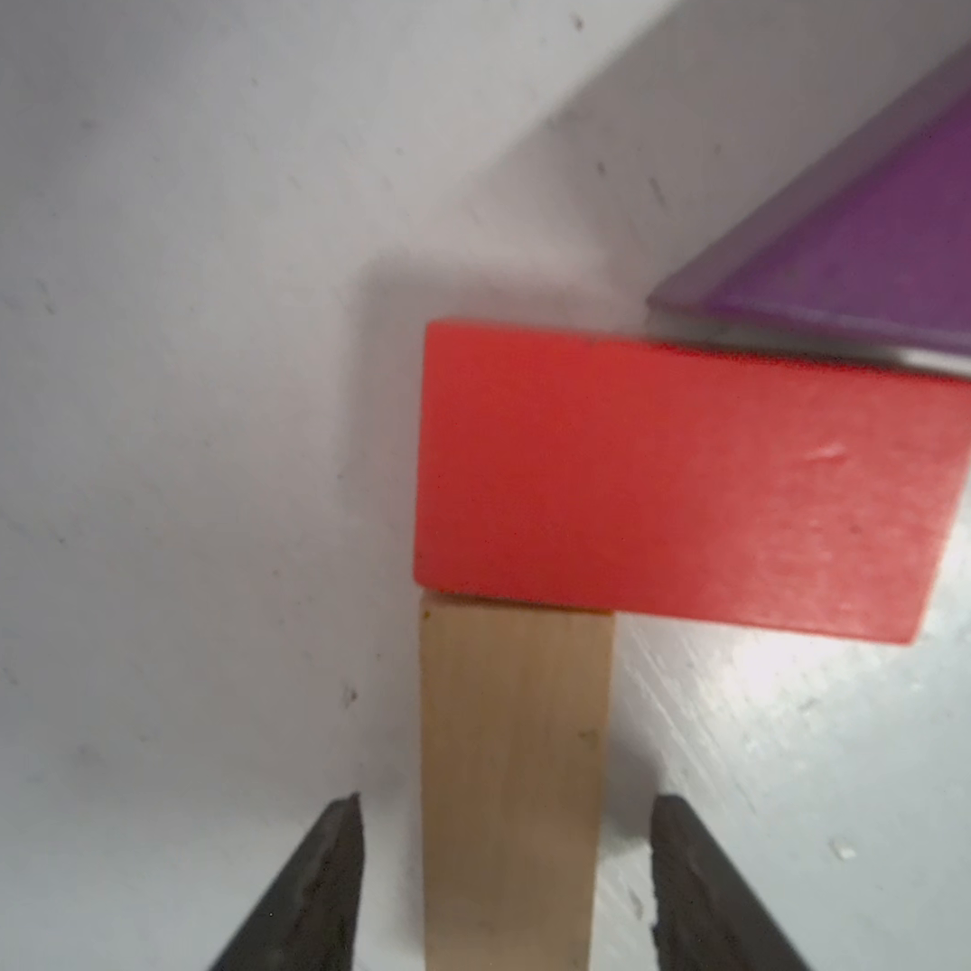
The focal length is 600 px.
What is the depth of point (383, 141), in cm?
7.3
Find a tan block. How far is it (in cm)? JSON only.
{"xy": [511, 779], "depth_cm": 8.2}
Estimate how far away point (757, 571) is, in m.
0.070
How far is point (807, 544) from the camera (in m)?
0.068
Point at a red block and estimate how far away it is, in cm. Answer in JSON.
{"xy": [683, 480], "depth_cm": 6.8}
